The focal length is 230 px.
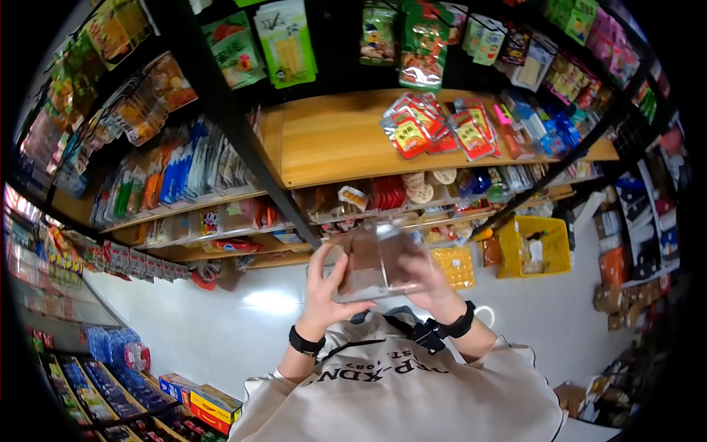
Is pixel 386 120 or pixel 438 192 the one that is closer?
pixel 386 120

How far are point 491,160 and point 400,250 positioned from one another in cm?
42.9

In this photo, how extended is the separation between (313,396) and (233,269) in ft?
3.855

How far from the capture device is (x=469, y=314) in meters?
0.283

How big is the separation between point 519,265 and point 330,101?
4.221 feet

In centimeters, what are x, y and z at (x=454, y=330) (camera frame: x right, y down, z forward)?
(16.2, 17.4, 28.7)

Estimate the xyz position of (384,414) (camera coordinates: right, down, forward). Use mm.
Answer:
(37, 206, 167)

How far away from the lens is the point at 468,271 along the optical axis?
1.231m

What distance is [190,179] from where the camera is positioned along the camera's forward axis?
0.424 metres

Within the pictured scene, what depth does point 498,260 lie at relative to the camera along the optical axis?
1.272 meters

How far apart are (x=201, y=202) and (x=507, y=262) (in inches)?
62.65

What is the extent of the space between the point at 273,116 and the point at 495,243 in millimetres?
1474

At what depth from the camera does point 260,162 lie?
1.127ft

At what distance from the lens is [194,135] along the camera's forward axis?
47.7cm

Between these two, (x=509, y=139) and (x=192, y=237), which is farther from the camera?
(x=192, y=237)

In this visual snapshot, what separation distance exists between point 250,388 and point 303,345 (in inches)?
5.05

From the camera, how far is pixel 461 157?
0.488 m

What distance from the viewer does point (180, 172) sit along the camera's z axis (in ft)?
1.434

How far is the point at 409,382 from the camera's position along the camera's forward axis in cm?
22.0

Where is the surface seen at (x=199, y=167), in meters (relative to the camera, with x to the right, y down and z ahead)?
(-0.350, -0.116, 0.438)
